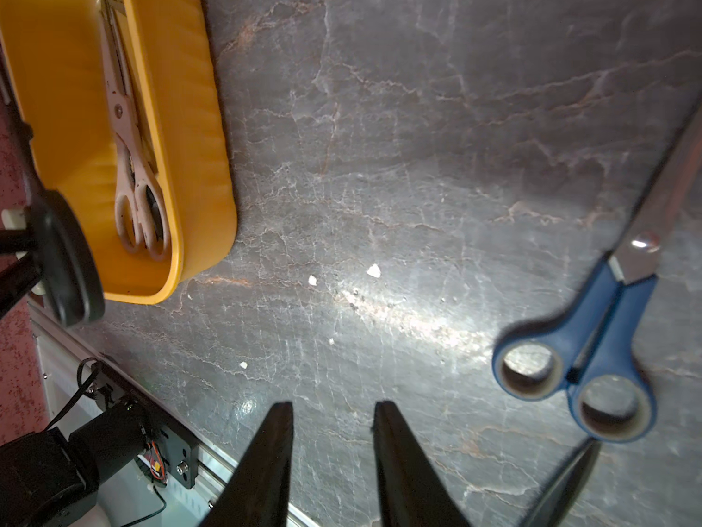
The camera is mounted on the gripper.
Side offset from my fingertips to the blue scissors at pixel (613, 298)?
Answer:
Close to 126 millimeters right.
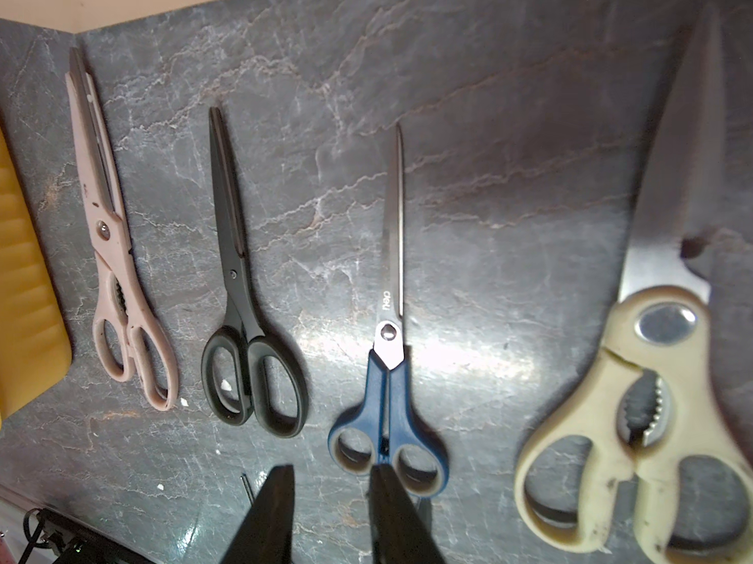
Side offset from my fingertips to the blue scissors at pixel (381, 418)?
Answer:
Close to 28 millimeters right.
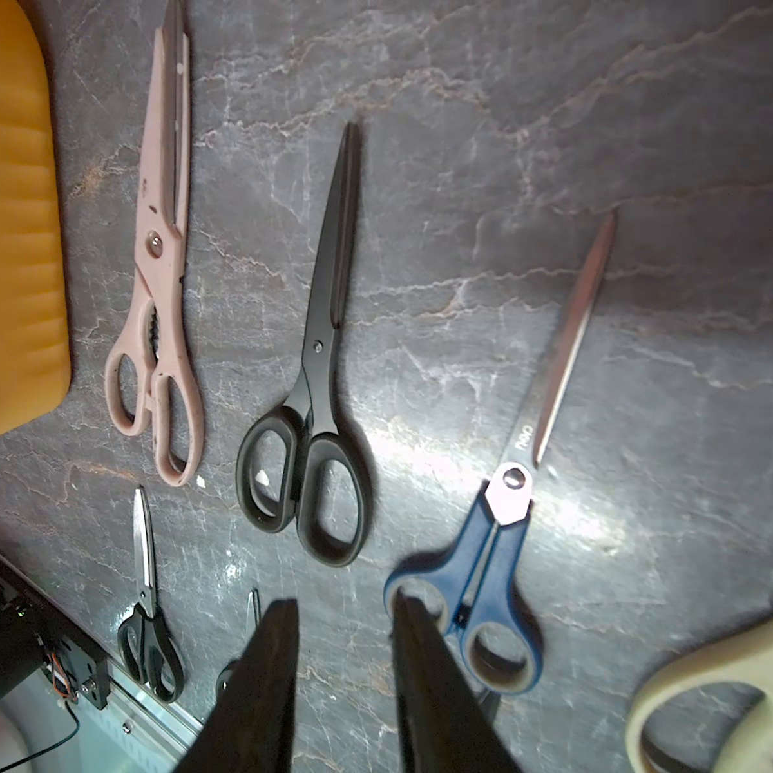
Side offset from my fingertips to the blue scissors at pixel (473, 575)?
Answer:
Close to 53 millimeters right.
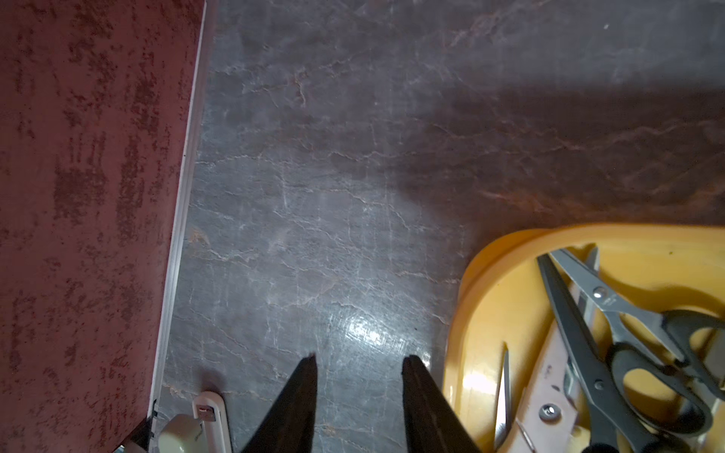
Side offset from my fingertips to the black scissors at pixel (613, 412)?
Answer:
Close to 129 millimeters right.
